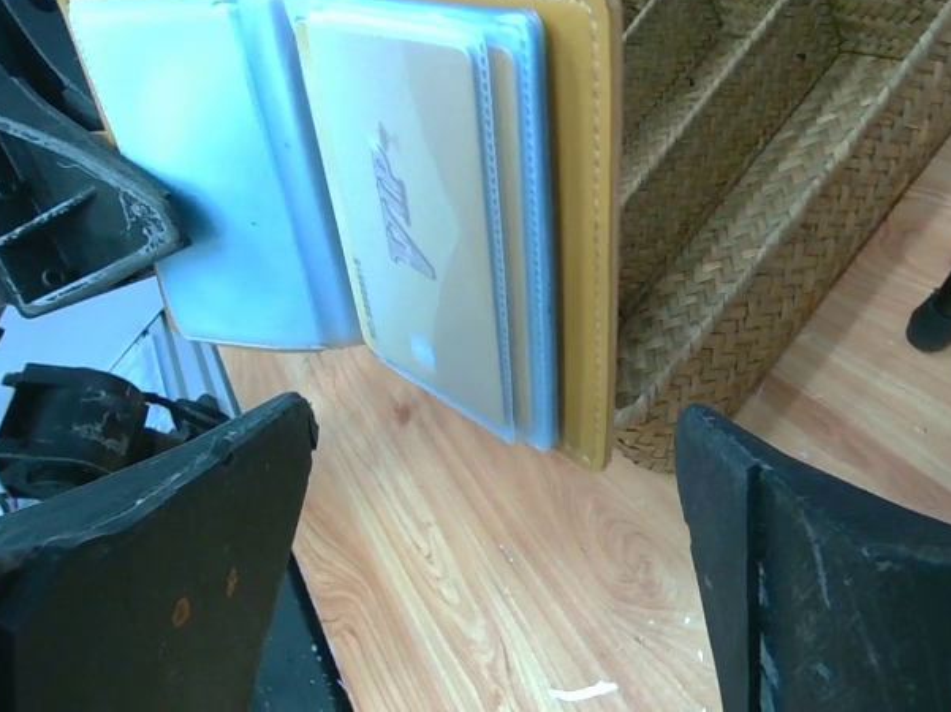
[request] Right or left: which direction should I push the brown woven compartment tray at pixel [812, 67] to widen its gap from the photo's centre line?
A) left
B) right
[reply] B
[request] Suppose the image is mirrored so that its left and right trade places. Is the brown woven compartment tray at pixel [812, 67] then on the right or left side?
A) left
B) right
[reply] A
